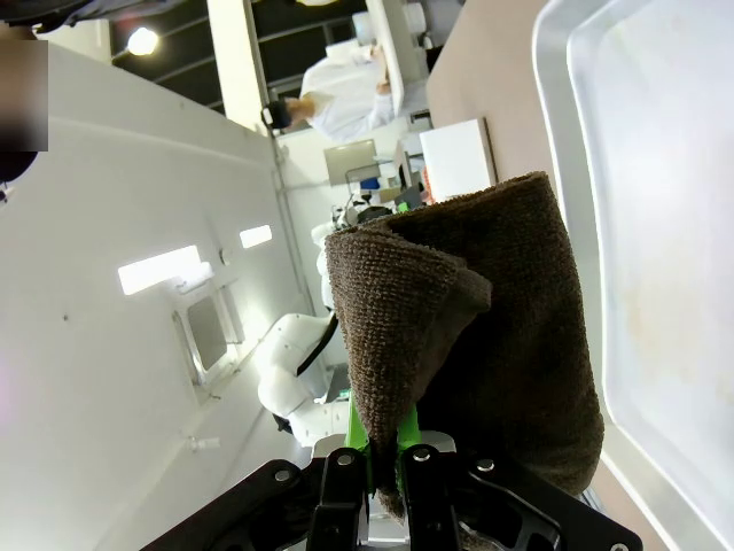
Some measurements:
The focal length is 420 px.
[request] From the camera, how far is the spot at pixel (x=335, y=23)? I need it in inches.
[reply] 218.7
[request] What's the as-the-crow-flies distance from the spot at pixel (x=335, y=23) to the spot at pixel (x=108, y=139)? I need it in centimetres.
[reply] 464.2
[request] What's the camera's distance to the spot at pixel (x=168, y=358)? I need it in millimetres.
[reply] 2541
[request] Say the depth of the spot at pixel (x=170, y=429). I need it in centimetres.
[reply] 232.5
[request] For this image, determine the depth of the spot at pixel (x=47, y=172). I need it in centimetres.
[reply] 167.4
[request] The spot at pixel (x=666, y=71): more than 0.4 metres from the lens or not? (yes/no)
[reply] No.
